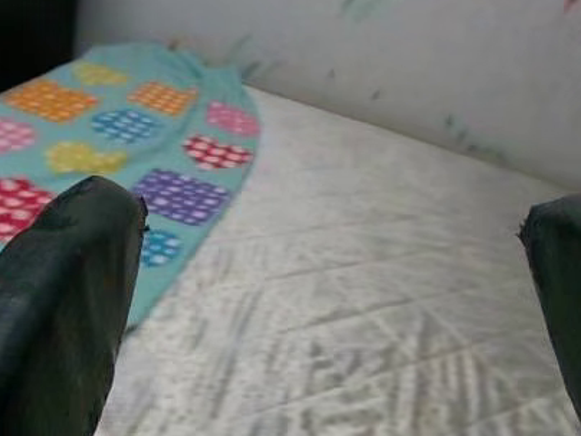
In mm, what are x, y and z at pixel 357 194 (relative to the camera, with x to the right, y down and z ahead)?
(114, -40, 992)

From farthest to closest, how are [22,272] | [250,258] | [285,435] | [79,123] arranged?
1. [79,123]
2. [250,258]
3. [285,435]
4. [22,272]

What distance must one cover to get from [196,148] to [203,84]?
287 millimetres

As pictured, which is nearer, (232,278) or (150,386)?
(150,386)

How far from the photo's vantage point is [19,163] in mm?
804

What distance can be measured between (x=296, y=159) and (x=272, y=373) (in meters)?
0.525

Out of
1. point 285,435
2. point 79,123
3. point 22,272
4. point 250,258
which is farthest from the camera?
point 79,123

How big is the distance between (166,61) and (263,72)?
8.87 inches

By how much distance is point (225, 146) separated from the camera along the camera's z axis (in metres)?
1.011

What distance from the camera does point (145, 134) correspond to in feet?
3.156

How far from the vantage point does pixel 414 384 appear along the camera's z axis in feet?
2.080

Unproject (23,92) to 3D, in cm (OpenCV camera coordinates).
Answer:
(-45.2, -21.2, 97.5)

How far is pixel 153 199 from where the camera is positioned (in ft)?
2.672

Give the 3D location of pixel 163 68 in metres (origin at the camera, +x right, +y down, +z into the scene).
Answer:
(-0.269, -0.317, 1.218)

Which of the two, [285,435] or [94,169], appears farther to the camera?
[94,169]

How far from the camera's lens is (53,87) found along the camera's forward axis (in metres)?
1.019

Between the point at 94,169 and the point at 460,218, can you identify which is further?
the point at 460,218

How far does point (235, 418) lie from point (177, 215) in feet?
1.093

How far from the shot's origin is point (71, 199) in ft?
0.276

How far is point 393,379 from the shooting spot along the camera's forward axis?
2.081 ft

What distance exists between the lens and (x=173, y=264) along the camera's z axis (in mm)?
707

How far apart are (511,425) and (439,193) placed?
1.734 ft

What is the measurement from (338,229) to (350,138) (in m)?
0.380
